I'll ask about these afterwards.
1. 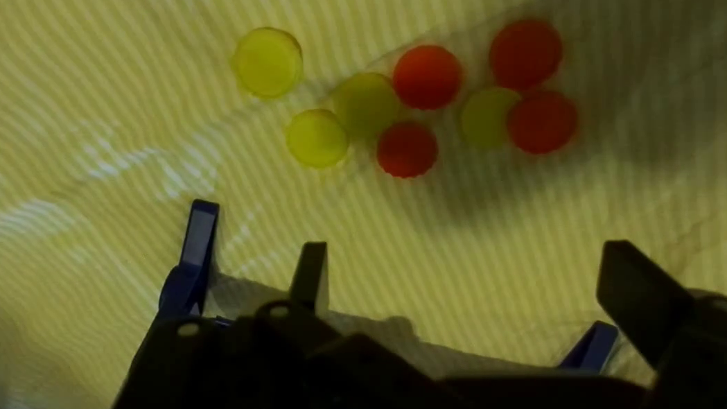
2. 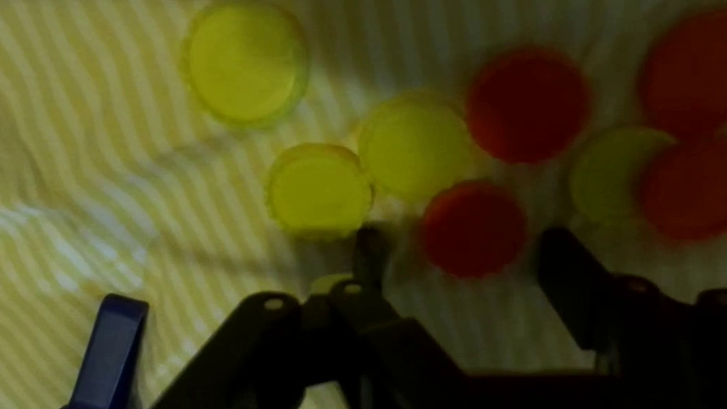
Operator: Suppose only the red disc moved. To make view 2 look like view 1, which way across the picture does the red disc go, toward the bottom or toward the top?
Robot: toward the top
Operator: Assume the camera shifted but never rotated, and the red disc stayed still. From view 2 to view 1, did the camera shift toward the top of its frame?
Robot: no
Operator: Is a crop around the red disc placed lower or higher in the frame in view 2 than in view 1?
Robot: lower
